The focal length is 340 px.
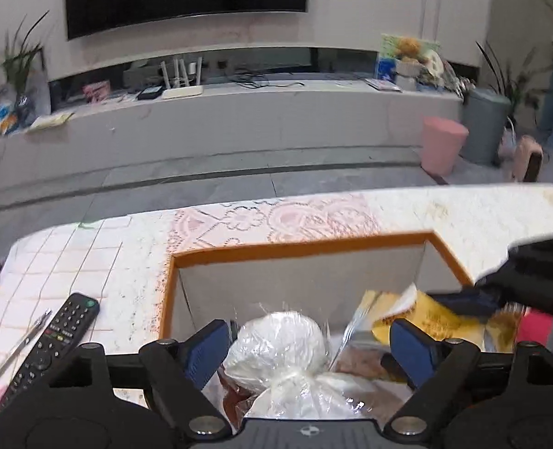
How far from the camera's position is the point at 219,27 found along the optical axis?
1.496 metres

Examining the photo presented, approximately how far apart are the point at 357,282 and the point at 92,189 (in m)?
1.472

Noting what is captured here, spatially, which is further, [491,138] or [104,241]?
[491,138]

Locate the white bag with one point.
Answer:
[278,352]

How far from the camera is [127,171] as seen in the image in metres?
1.529

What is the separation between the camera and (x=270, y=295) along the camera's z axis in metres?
0.265

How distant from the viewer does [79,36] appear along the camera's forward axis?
1.302 m

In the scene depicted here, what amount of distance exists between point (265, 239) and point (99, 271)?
0.217m

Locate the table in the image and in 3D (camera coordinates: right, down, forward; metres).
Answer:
(469, 212), at (0.307, -0.023, 0.493)

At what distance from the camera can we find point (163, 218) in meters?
0.480

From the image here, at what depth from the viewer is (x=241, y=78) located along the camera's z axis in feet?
5.459

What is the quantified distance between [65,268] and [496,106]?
184.5 cm

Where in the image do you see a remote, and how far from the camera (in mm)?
[50,350], 272 mm

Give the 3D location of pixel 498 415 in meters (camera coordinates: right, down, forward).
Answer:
(0.045, 0.039, 0.052)

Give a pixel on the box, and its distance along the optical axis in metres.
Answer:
[303,251], 0.250 metres

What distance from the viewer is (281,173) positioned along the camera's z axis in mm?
1468

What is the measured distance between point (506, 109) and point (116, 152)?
6.450ft

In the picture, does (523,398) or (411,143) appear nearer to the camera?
(523,398)

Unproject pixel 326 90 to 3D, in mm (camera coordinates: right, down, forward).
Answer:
(222, -630, 1528)

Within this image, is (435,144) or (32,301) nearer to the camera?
(32,301)

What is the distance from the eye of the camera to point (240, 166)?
1530 millimetres
